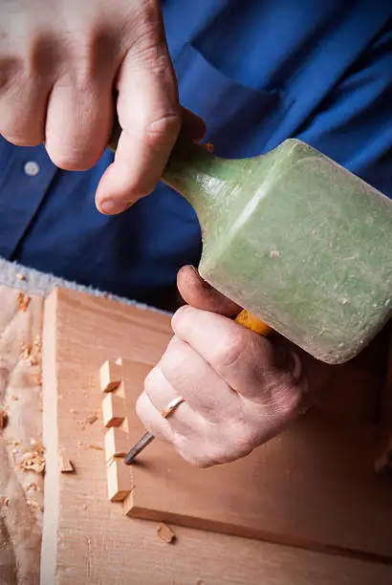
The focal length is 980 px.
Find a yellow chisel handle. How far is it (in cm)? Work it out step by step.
Position in the image: (252, 323)
Edge pixels: (237, 314), (270, 332)
Span in pixels = √((270 − 237)² + (332 − 314)²) = 38 px
Actual span ≈ 2.3 cm
Depth = focal length × actual span / span in pixels = 980 × 2.3 / 38 = 59.3 cm
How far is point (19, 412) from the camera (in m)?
0.69
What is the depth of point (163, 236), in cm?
83.1
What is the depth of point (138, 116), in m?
0.52
